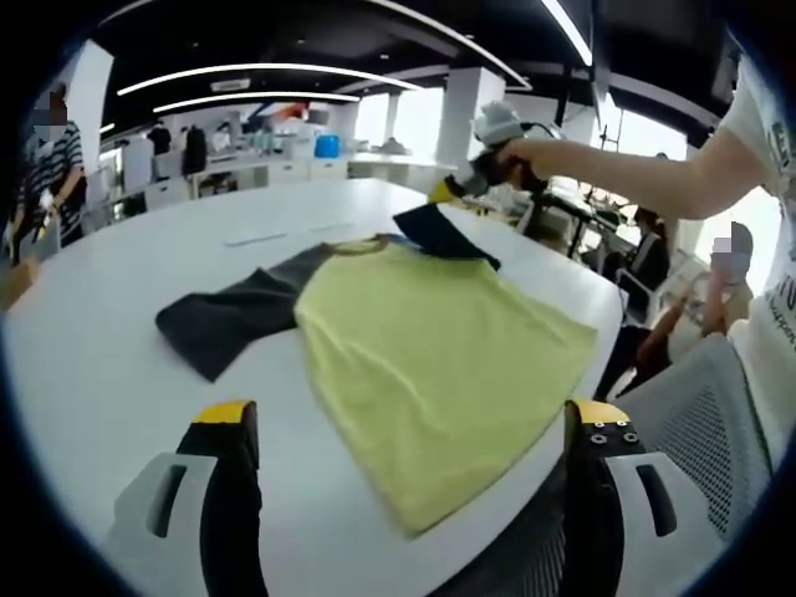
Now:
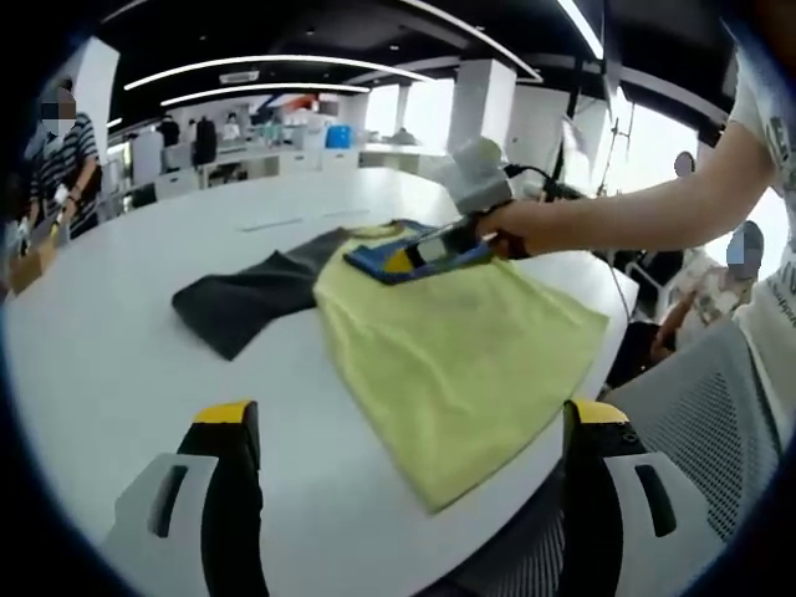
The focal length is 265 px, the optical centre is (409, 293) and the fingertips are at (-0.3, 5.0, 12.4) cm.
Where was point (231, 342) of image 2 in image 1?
[213, 364]
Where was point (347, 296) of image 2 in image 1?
[328, 316]
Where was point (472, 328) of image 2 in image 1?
[453, 348]
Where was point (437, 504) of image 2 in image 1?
[416, 528]
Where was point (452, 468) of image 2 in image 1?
[431, 492]
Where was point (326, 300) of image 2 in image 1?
[306, 320]
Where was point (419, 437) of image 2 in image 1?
[399, 461]
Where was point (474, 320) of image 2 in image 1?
[455, 338]
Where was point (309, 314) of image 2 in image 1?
[289, 334]
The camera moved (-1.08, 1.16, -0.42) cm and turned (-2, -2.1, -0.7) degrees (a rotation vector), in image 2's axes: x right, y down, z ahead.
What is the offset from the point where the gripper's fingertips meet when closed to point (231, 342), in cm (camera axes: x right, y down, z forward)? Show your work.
Same point in image 1: (213, 364)
Lens distortion: too large to triangulate
Depth by eye ~ 21.7 cm
Right of the camera ~ -17.7 cm
Down from the camera ~ 4.9 cm
Offset = (right, down, depth) - fingertips = (-17.7, 4.9, 21.7) - (-0.3, 5.0, 12.4) = (-17.4, -0.1, 9.3) cm
Between the fingers? no
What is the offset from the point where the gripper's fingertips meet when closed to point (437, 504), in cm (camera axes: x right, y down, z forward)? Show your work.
Same point in image 1: (416, 528)
Lens distortion: too large to triangulate
Depth by eye ~ 13.1 cm
Right of the camera ~ 1.8 cm
Down from the camera ~ 13.7 cm
Offset = (right, down, depth) - fingertips = (1.8, 13.7, 13.1) - (-0.3, 5.0, 12.4) = (2.1, 8.7, 0.7) cm
Between the fingers? no
